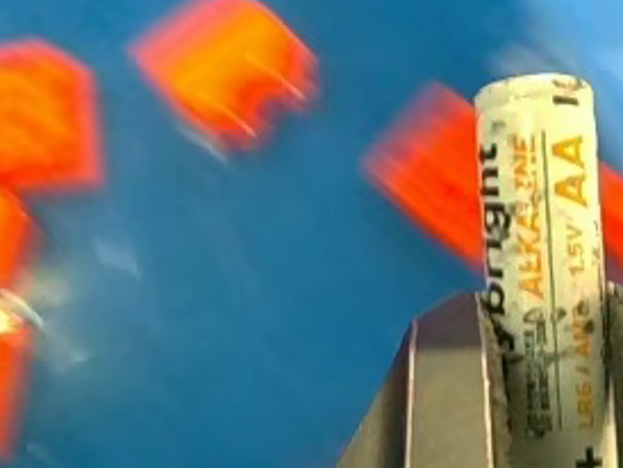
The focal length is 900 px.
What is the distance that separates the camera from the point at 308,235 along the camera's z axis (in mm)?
211

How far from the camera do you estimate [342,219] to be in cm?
21.1

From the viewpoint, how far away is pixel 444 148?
21.5 cm

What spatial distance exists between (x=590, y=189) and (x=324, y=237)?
0.118 m

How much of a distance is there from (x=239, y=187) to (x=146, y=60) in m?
0.039

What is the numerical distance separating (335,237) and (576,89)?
0.386 ft

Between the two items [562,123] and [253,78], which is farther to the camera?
[253,78]

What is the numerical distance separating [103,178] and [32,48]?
0.037 m

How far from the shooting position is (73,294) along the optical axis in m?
0.205

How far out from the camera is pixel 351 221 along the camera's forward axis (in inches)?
8.32

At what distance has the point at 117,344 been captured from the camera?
20.2cm

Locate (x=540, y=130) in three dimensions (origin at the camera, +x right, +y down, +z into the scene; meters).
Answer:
(0.025, -0.011, 0.095)

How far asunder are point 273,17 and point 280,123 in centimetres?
2.9

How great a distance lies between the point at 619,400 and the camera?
89 mm

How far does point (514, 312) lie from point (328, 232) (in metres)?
0.117

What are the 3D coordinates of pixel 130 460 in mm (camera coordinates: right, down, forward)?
(-38, 48, 194)

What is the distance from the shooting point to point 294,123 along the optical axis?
0.218 meters

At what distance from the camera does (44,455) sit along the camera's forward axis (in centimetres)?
19.3

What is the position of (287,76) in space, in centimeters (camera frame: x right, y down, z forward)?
(-0.5, -3.8, 22.1)

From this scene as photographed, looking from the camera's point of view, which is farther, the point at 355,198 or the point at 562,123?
the point at 355,198
